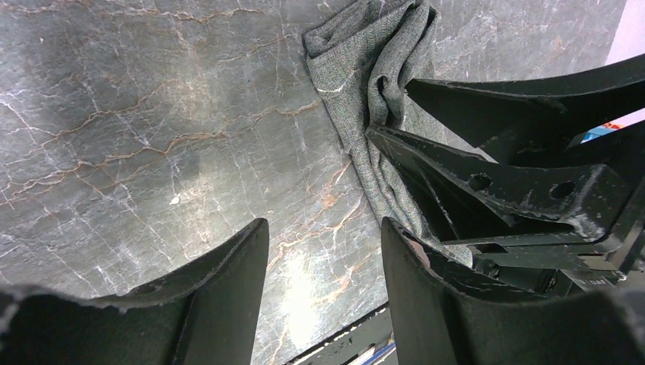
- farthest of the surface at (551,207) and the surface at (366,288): surface at (366,288)
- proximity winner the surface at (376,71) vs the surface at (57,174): surface at (57,174)
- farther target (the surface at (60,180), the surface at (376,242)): surface at (376,242)
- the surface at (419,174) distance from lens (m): 0.18
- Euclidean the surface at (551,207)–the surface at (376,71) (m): 0.12
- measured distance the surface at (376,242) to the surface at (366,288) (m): 0.05
